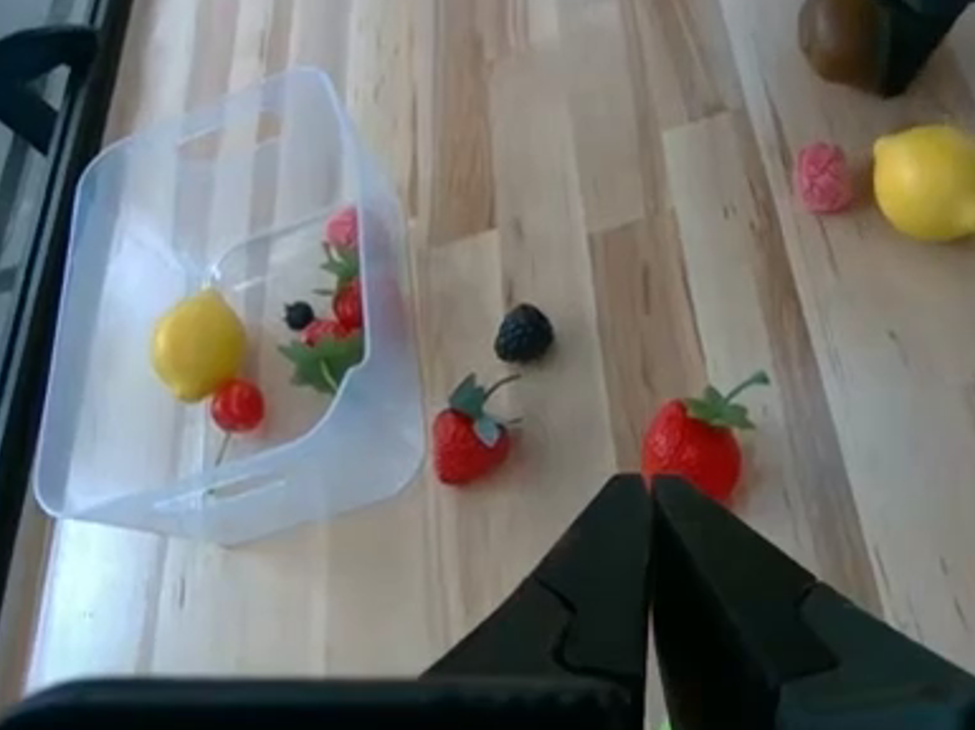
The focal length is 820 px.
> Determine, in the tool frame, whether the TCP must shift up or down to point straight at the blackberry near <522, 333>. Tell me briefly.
It's down in the gripper's frame.
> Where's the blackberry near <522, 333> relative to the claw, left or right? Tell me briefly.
Measured against the claw, the blackberry near <522, 333> lies left.
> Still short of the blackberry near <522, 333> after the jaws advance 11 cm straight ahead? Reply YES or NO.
YES
